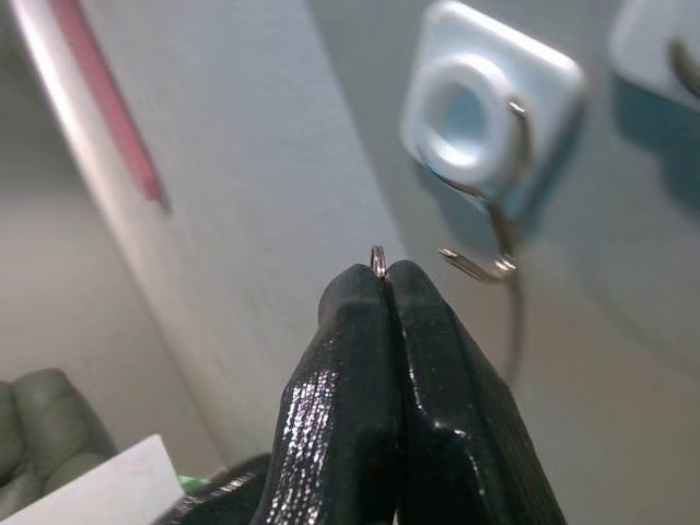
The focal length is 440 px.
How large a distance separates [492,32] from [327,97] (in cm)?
7.7

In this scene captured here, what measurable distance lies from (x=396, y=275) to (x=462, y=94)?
0.044m

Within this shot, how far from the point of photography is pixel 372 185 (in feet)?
0.511

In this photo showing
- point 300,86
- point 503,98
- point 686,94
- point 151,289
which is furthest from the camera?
point 151,289

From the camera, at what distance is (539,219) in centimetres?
10.4

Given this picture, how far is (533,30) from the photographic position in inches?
3.45

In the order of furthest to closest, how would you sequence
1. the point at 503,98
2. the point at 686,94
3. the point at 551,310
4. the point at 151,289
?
1. the point at 151,289
2. the point at 551,310
3. the point at 503,98
4. the point at 686,94

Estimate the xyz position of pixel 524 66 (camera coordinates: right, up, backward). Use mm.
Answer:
(35, 39, -89)

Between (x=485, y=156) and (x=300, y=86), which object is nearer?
(x=485, y=156)

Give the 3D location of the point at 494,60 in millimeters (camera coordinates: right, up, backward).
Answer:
(31, 42, -94)

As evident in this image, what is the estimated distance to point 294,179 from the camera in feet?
0.678

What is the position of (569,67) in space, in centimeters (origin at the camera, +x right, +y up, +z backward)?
(4.2, 3.6, -8.4)

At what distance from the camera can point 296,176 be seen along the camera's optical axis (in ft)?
0.666

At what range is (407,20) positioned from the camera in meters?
0.111

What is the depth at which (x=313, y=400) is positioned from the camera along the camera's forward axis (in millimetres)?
60

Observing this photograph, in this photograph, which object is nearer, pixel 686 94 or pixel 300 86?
pixel 686 94

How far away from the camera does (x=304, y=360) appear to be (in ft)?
0.224

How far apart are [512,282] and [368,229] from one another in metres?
0.067

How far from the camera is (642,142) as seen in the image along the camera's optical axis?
8.1cm

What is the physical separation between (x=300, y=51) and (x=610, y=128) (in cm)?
11.5

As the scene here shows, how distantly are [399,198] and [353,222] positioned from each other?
3.6 centimetres

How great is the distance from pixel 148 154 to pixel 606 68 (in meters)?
0.466

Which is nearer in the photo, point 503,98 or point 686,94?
point 686,94
